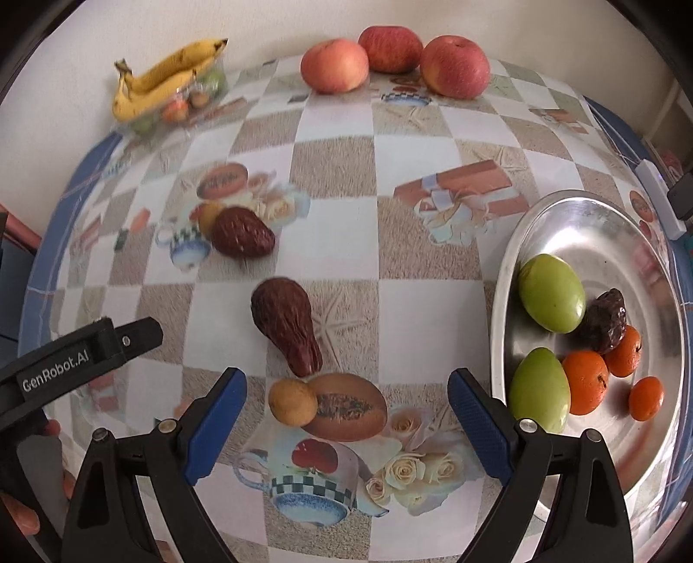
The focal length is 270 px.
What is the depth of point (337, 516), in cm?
11.4
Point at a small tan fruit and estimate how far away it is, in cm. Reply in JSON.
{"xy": [292, 401], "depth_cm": 11.9}
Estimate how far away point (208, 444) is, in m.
0.069
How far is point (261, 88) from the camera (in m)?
0.249
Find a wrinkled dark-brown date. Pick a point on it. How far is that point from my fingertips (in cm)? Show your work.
Where the fingertips would meet: pixel (347, 370), depth ≈ 12.9 cm
Wrinkled dark-brown date: pixel (280, 305), depth ≈ 12.7 cm
Ahead = object depth − fingertip depth = 12.7 − 12.9 = -0.2 cm
Right of the fingertips ≈ -3.3 cm
Down from the fingertips ≈ -3.2 cm
Total distance = √(ahead² + right² + down²) = √((-0.2)² + (-3.3)² + (-3.2)²) = 4.6 cm
